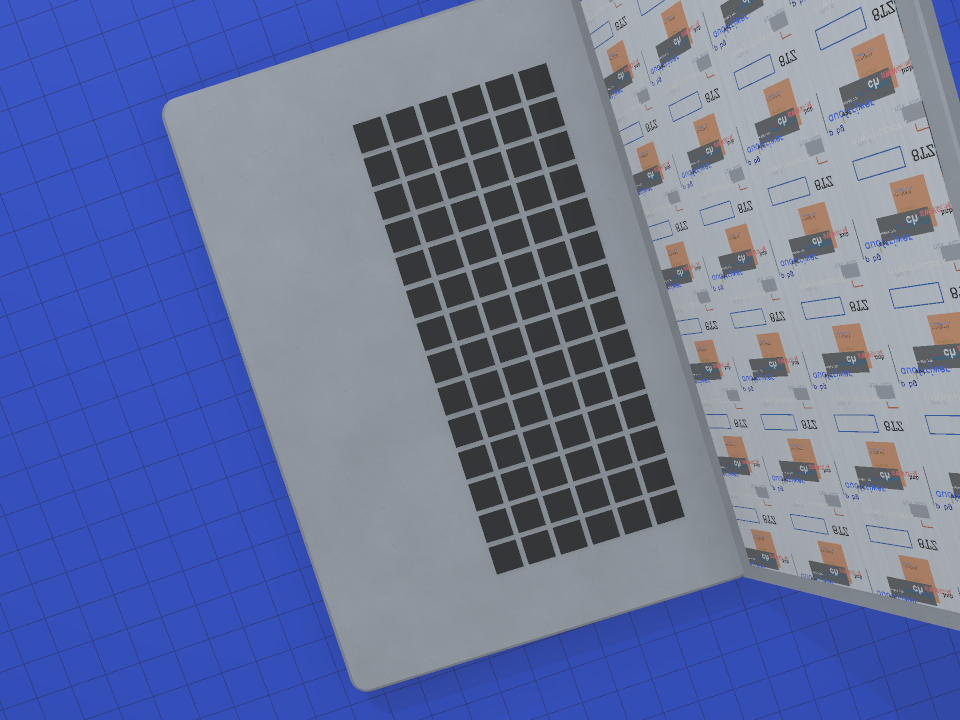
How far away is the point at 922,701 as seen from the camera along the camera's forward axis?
594 mm

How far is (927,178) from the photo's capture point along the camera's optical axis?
0.38 metres

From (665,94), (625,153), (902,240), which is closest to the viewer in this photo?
(902,240)

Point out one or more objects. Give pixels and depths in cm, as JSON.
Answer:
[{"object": "laptop", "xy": [597, 310], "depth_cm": 56.4}]

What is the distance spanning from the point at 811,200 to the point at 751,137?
43 millimetres

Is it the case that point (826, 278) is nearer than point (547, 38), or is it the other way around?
point (826, 278)

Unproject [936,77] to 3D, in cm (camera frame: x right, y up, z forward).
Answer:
(16.2, 10.0, 36.1)

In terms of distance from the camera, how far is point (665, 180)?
1.721 feet

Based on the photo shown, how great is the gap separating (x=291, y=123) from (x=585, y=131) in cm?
16.1

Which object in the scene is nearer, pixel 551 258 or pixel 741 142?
pixel 741 142

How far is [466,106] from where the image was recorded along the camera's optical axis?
0.56 meters

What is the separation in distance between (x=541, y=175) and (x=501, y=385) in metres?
0.12

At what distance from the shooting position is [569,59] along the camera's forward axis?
55.4 cm

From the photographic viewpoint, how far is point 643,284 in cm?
56.3

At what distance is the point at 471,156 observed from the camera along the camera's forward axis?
55.8cm

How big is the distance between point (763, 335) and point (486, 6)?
23.2cm

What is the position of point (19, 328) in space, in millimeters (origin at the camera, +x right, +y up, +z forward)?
(-262, 18, 578)

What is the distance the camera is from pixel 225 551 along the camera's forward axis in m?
0.59
